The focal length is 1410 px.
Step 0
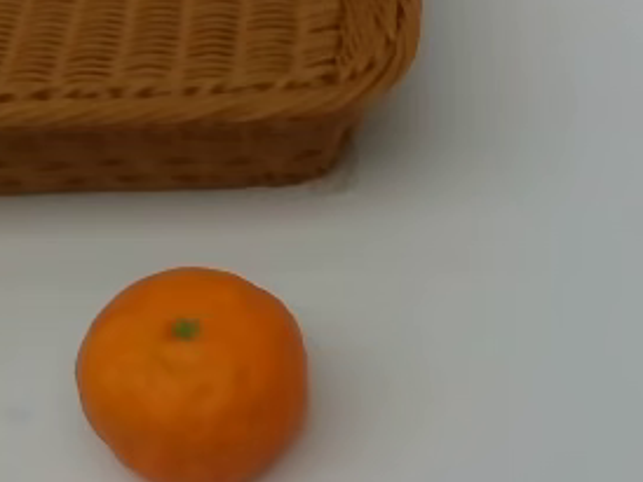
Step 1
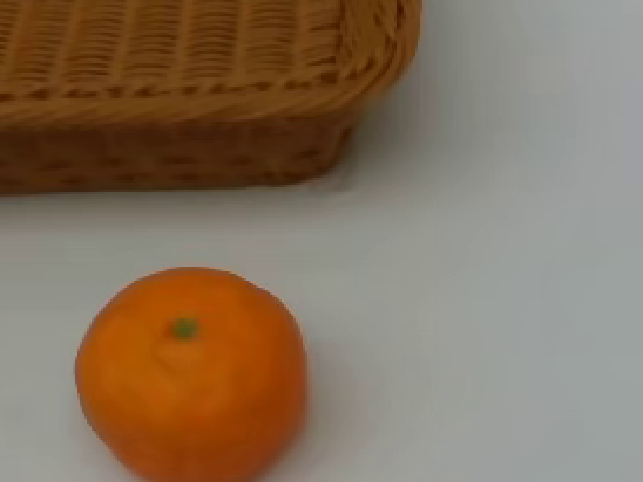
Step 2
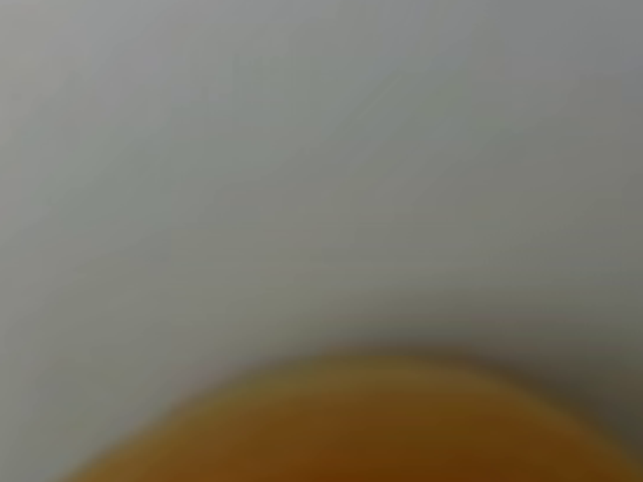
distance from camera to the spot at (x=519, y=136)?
10.6 cm
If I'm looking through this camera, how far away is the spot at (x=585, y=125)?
10.5 cm
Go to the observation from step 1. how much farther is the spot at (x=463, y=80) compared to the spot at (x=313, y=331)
9.4 cm
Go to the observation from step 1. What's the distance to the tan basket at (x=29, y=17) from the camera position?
66.1 cm
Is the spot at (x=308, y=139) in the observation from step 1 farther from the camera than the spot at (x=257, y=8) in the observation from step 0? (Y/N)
N
